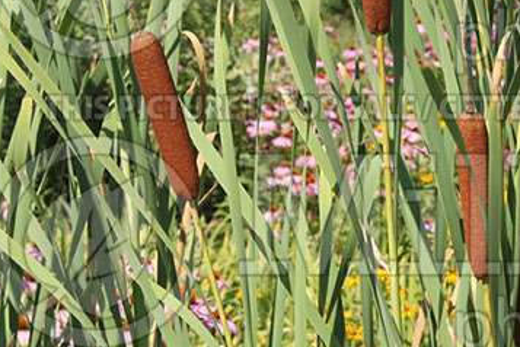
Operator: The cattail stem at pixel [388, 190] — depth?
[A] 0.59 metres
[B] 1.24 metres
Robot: [B]
